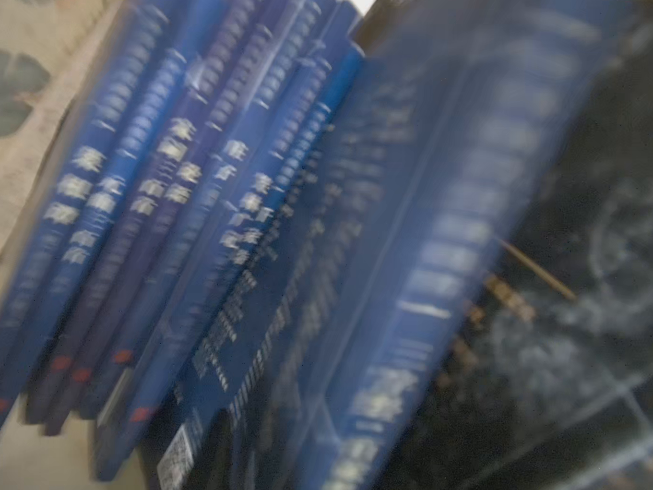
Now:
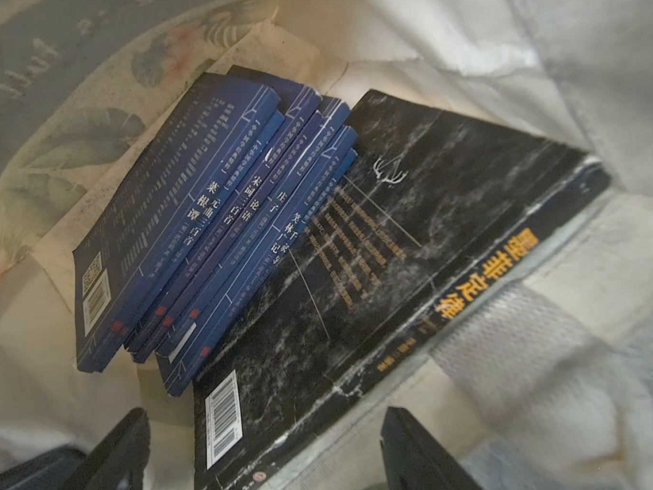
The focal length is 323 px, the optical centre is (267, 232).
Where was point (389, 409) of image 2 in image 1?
moved
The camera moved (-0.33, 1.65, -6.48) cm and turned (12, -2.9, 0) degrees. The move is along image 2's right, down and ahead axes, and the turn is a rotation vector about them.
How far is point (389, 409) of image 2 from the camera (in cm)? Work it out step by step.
In image 1: it moved, so can't triangulate
Depth: about 9.0 cm
